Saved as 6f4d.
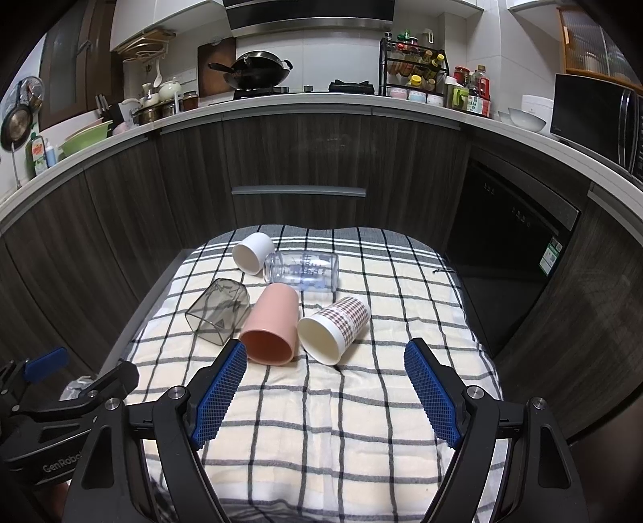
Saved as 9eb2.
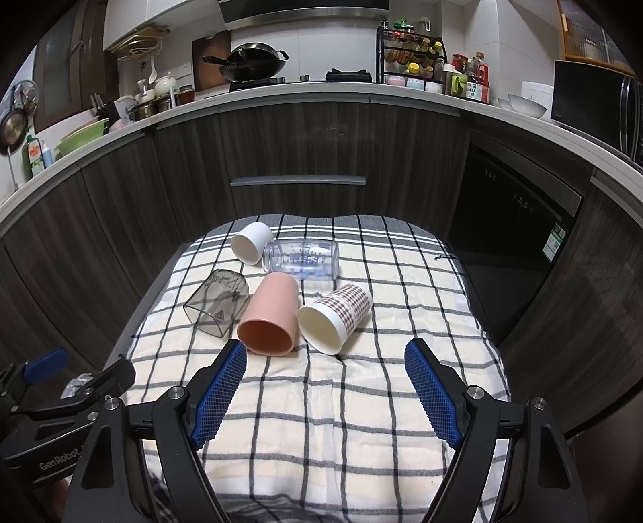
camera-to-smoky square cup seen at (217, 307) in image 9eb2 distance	12 inches.
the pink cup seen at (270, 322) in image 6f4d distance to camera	12 inches.
